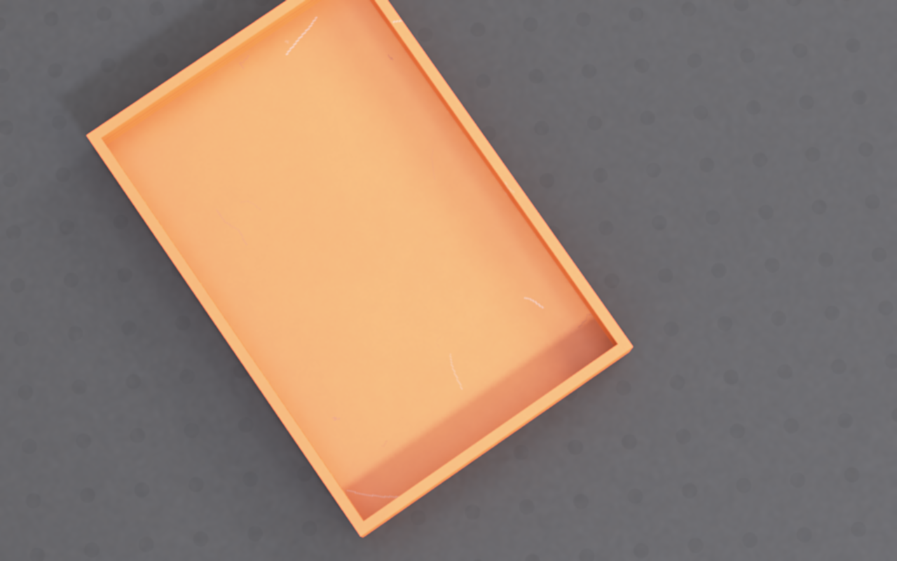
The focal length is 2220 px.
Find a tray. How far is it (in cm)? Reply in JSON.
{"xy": [359, 248], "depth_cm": 47.7}
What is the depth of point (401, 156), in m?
0.48
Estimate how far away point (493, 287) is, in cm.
47.6
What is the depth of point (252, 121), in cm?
48.1
